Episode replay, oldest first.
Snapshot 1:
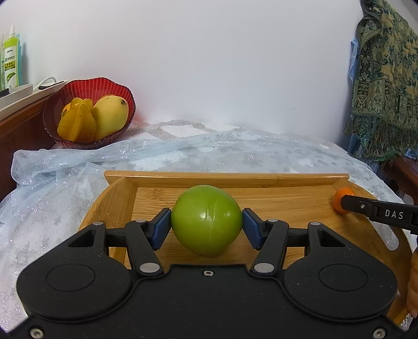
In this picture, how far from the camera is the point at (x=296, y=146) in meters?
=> about 0.449m
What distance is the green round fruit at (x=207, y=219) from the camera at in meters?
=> about 0.127m
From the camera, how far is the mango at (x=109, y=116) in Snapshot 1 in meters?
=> about 0.330m
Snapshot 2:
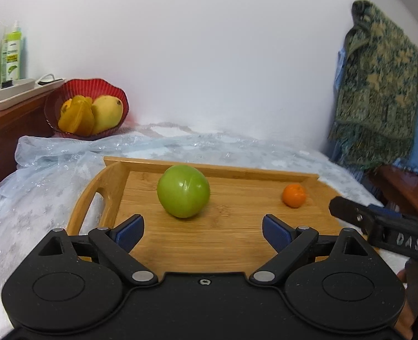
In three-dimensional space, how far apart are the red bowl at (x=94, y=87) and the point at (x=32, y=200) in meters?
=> about 0.384m
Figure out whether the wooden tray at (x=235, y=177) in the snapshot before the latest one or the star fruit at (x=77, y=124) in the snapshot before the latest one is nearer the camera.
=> the wooden tray
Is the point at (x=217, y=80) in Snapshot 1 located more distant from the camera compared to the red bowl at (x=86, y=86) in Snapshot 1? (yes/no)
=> yes
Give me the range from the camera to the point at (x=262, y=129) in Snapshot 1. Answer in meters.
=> about 0.599m
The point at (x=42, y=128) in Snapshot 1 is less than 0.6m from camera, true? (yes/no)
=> yes
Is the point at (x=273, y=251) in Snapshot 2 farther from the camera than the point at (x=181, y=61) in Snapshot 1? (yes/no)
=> no
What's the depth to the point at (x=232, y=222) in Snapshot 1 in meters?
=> about 0.131m
